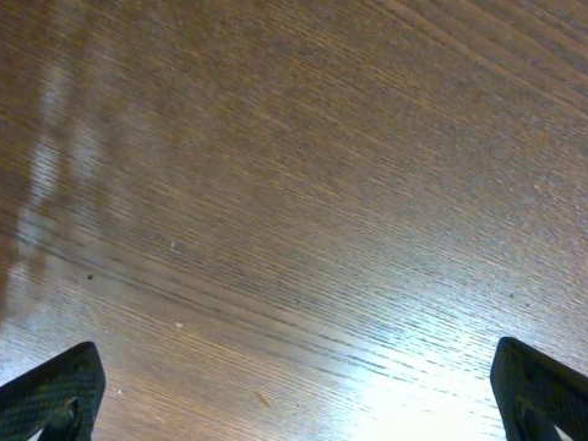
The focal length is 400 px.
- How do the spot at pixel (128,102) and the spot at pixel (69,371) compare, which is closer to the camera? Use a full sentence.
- Of the spot at pixel (128,102) and the spot at pixel (69,371), the lower depth value goes to the spot at pixel (69,371).
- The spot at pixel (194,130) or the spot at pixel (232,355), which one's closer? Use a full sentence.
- From the camera's viewpoint, the closer of the spot at pixel (232,355) and the spot at pixel (194,130) is the spot at pixel (194,130).
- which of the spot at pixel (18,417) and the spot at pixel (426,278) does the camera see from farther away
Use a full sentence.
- Of the pair the spot at pixel (18,417) and the spot at pixel (426,278), the one farther out is the spot at pixel (426,278).
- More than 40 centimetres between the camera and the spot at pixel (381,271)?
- nope
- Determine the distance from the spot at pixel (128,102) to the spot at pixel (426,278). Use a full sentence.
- Measured point to point, the spot at pixel (128,102) and the spot at pixel (426,278) are 16.3 centimetres apart.
